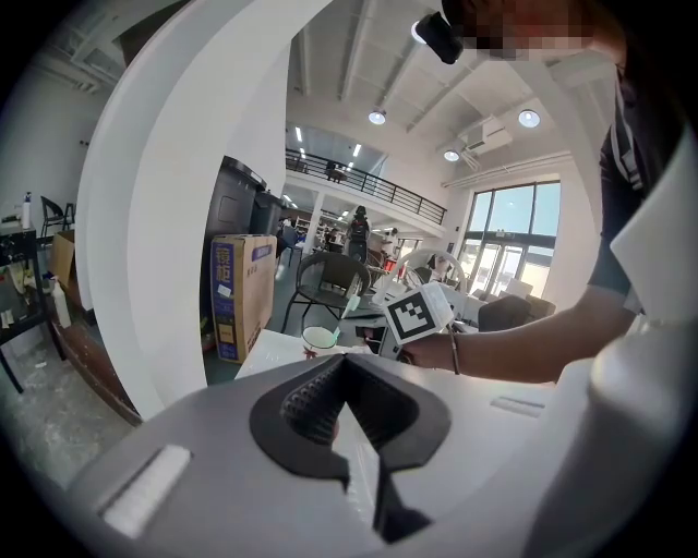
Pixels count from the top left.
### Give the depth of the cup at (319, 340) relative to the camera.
Roughly 34.1 centimeters from the viewpoint.

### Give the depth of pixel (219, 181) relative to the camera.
Roughly 56.3 centimeters from the viewpoint.

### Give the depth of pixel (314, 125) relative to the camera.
Roughly 453.0 centimeters from the viewpoint.

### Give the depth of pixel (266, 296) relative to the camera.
Roughly 112.7 centimeters from the viewpoint.

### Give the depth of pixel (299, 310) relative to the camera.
Roughly 169.2 centimeters from the viewpoint.

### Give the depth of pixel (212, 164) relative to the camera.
Roughly 29.4 centimeters from the viewpoint.

